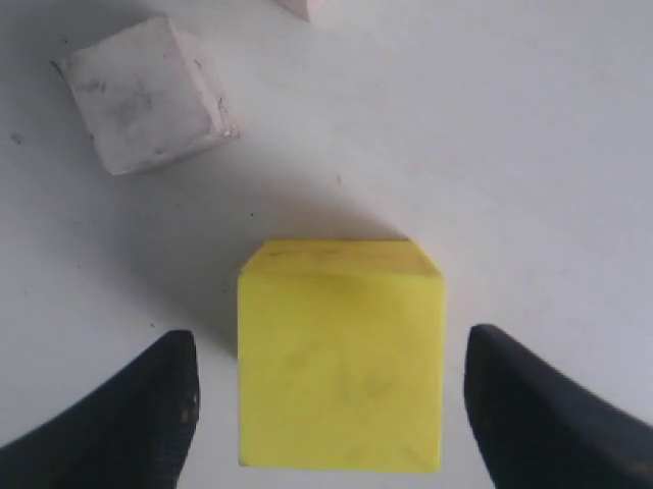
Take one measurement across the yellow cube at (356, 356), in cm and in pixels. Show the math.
Real span ≈ 5.9 cm
Edge pixels: (238, 356), (443, 356)
Apparent span = 443 − 238 = 205 px
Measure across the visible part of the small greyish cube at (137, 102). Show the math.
Real span ≈ 5.2 cm
Edge pixels: (85, 126), (213, 68)
Apparent span = √((213 − 85)² + (126 − 68)²) = 141 px
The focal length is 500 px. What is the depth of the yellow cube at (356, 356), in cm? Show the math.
Distance = focal length × real span ÷ apparent span = 500 × 5.9 ÷ 205 = 14.4 cm
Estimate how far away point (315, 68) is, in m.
0.20
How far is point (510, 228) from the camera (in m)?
0.20
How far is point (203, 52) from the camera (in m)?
0.19
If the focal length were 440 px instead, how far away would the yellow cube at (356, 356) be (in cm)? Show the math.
Distance = focal length × real span ÷ apparent span = 440 × 5.9 ÷ 205 = 12.7 cm
